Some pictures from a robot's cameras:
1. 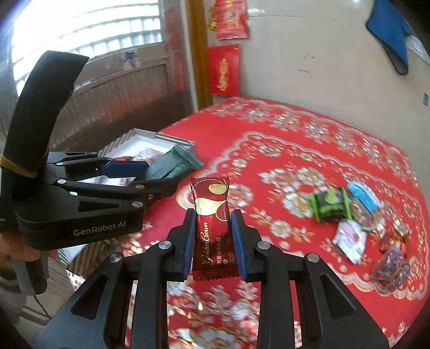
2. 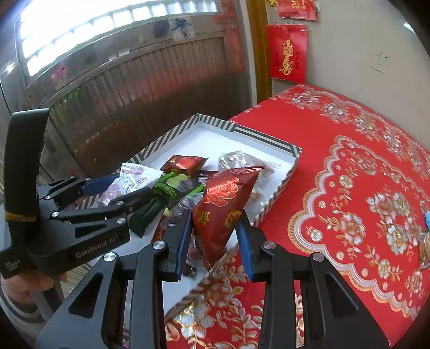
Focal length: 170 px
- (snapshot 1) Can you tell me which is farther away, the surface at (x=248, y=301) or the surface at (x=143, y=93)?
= surface at (x=143, y=93)
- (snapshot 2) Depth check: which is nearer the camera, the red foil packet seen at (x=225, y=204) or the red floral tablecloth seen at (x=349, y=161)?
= red foil packet
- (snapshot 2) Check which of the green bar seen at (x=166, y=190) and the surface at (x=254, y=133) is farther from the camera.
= surface at (x=254, y=133)
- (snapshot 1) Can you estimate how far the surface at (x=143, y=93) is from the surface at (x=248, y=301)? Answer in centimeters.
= 71.8
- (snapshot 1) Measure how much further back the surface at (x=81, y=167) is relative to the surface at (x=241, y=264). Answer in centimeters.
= 5.1
